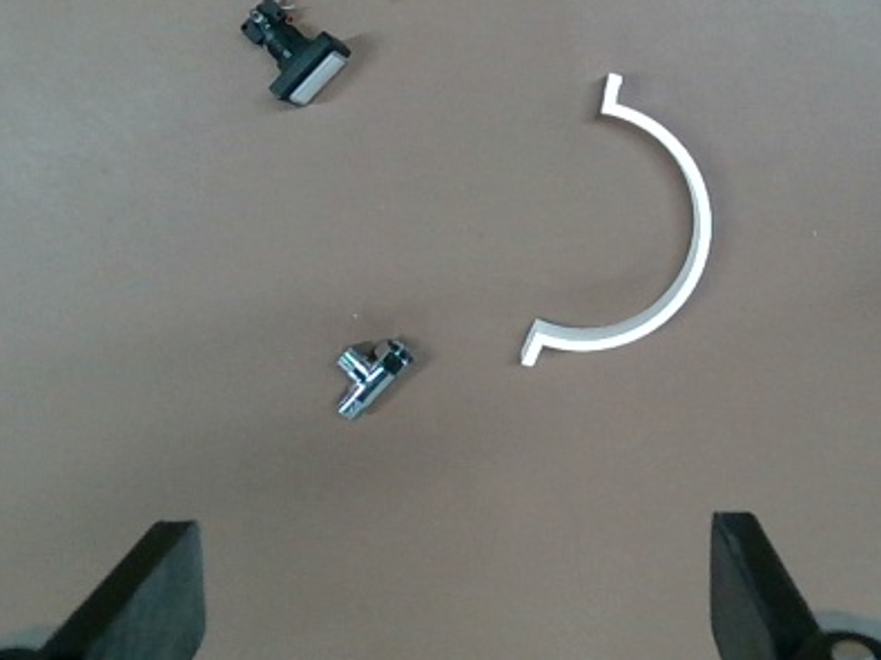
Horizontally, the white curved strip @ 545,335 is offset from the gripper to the right.
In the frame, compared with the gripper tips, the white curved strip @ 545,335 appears higher.
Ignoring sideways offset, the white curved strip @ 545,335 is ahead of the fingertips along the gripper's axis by 38.5 centimetres.
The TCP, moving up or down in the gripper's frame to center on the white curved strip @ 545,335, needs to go 5.1 centimetres down.
